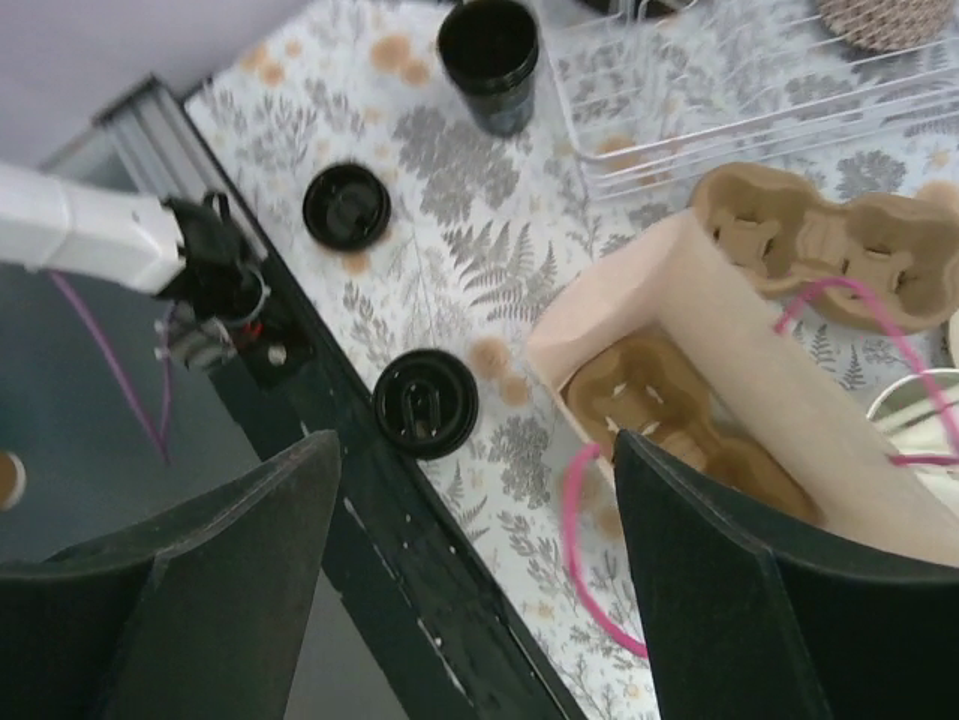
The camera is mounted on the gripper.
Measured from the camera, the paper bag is 35.2 cm away.
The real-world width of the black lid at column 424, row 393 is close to 8.3 cm.
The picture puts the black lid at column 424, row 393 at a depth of 46.3 cm.
